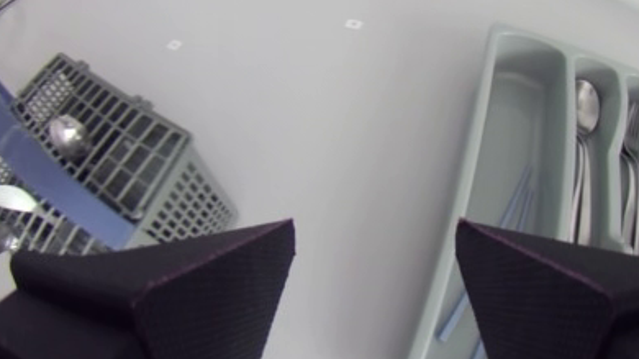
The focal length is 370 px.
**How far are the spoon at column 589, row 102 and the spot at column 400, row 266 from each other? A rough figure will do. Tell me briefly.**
Roughly 25 centimetres in a straight line.

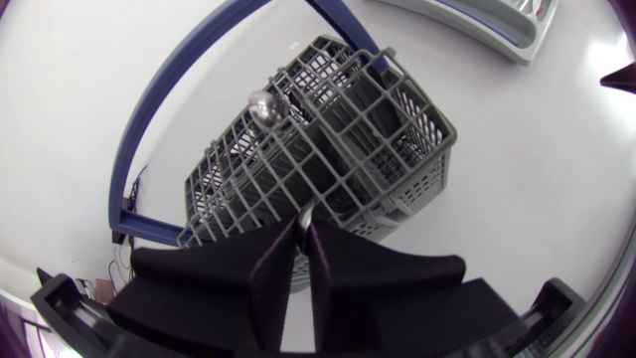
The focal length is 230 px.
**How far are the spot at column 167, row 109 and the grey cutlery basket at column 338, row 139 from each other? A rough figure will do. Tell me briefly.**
Roughly 73 centimetres in a straight line.

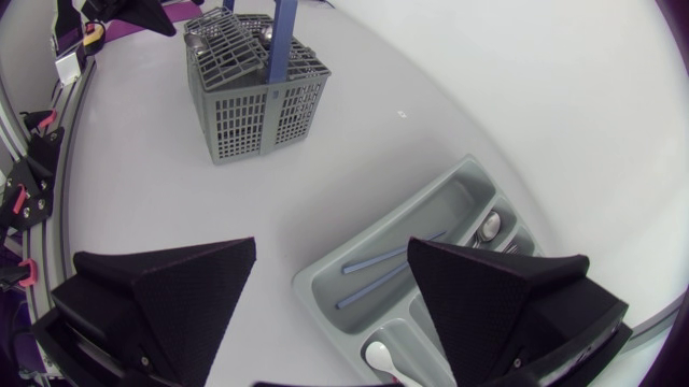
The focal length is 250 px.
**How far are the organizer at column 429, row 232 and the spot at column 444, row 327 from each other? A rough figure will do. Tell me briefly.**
Roughly 28 centimetres in a straight line.

